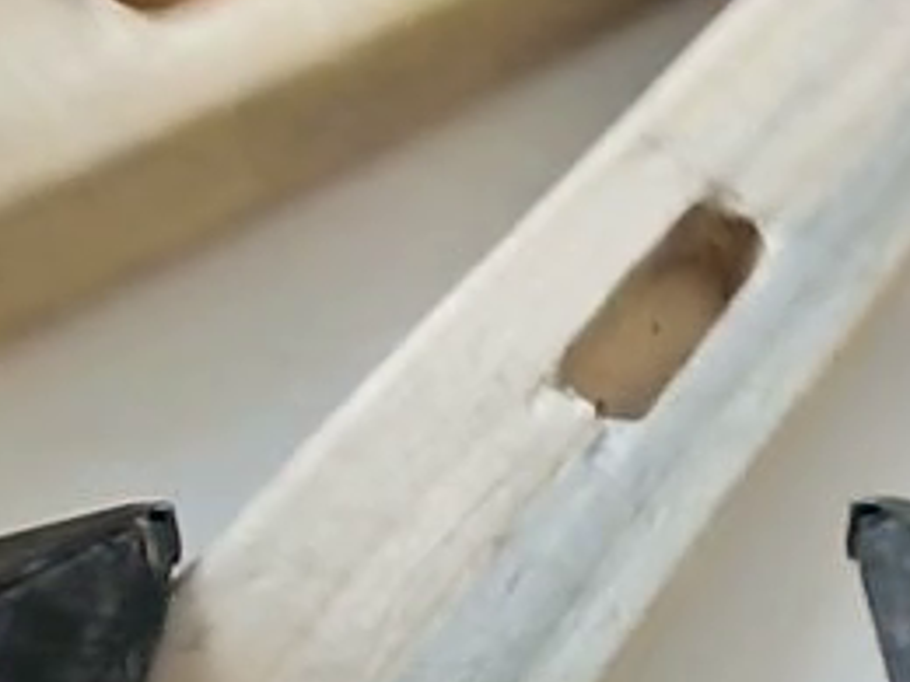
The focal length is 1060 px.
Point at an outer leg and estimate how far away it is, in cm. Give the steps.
Pixel: (610, 368)
Edges: (346, 398), (645, 606)
Size in the image = √((645 − 346)² + (606 − 398)²) = 364 px
Actual size ≈ 3.4 cm
Distance from the camera = focal length × actual size ÷ size in the image = 1060 × 3.4 ÷ 364 = 9.9 cm
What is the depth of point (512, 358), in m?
0.105
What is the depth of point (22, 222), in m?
0.101
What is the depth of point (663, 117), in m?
0.119
